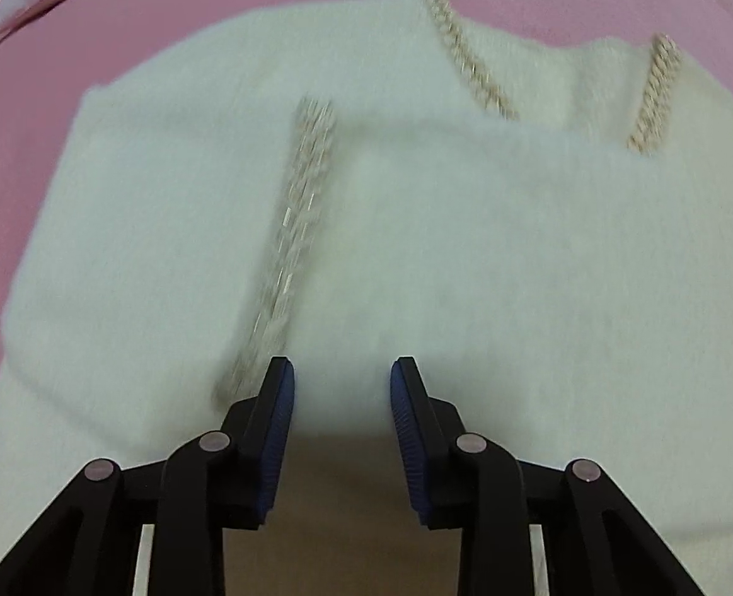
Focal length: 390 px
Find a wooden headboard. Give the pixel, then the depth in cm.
not visible
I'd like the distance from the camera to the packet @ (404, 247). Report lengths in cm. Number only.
no packet in view
